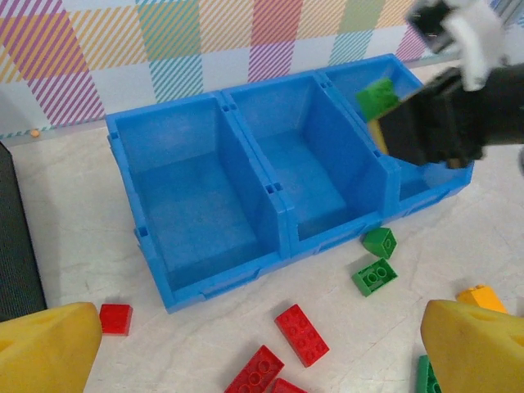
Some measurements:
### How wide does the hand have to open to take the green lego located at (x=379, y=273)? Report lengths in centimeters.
3 centimeters.

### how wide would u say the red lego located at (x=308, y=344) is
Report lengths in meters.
0.03 meters.

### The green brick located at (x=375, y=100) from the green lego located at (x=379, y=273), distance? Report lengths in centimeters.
24 centimeters.

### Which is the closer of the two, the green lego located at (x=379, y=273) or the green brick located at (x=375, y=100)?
The green brick.

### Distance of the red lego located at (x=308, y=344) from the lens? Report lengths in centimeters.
37 centimeters.

